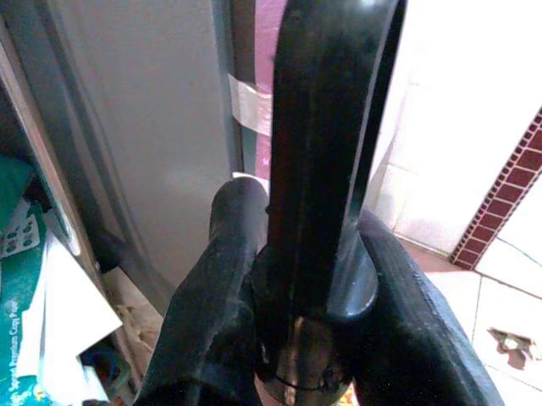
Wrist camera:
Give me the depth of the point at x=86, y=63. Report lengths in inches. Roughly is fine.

About 12 inches.

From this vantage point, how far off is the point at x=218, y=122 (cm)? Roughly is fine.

About 25 centimeters.

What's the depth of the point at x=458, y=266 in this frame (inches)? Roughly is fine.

About 40 inches.

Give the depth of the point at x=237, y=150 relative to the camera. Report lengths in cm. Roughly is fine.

About 26 centimeters.

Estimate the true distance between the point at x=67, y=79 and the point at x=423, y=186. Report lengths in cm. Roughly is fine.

About 86 centimeters.

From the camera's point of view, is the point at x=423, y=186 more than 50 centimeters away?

Yes.

